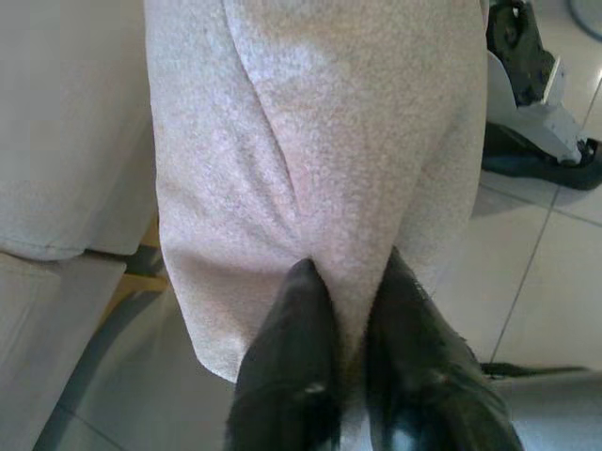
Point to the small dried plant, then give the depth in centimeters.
I can't tell, because I don't see any small dried plant.

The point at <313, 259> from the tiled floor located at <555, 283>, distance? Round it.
68 centimeters

